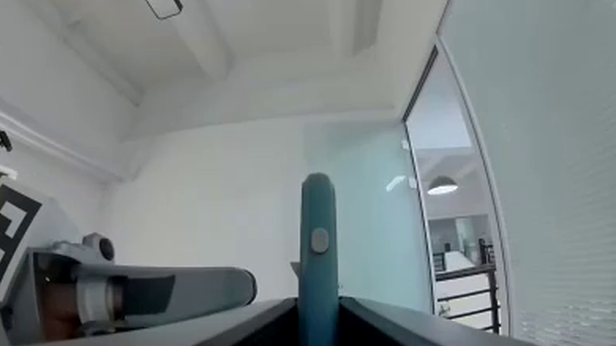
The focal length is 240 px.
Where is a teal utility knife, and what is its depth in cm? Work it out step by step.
Position in the image: (316, 258)
Edge pixels: (298, 304), (338, 303)
Size in pixels = √((338 - 298)² + (304 - 303)²) = 40 px
Actual size ≈ 1.6 cm
Distance = focal length · actual size / size in pixels = 240 · 1.6 / 40 = 9.6 cm
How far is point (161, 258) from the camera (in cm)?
182.3
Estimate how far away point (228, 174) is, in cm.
202.5
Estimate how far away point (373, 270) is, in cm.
171.3
